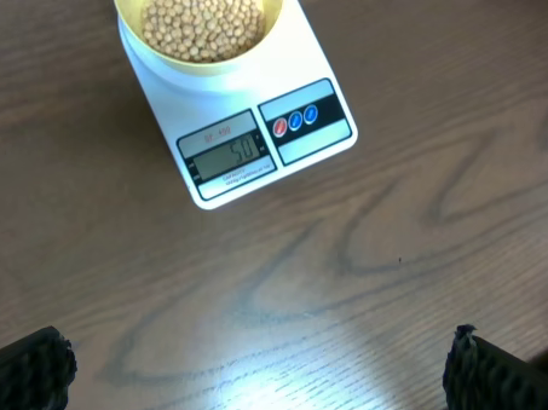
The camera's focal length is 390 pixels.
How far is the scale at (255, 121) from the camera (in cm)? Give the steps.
Real size: about 15.1 cm
Edge pixels: (156, 119), (319, 47)
Apparent size = sqrt((319 - 156)^2 + (119 - 47)^2) = 178 px
Depth = focal length * real size / apparent size = 390 * 15.1 / 178 = 33.1 cm
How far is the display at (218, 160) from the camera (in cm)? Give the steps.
Real size: about 5.1 cm
Edge pixels: (198, 169), (255, 144)
Apparent size = sqrt((255 - 198)^2 + (169 - 144)^2) = 62 px
Depth = focal length * real size / apparent size = 390 * 5.1 / 62 = 32.1 cm
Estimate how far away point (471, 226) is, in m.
0.356
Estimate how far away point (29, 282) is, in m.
0.312
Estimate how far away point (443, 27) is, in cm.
37.5
